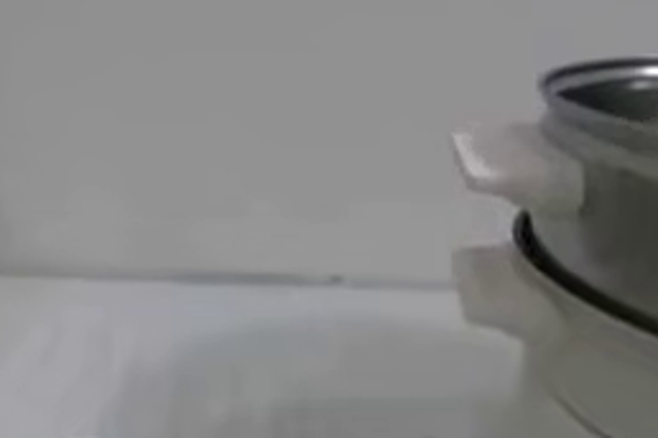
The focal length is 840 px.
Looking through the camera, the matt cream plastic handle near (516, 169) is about three hundred forty millimetres away.
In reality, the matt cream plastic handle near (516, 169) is forty-six millimetres wide.
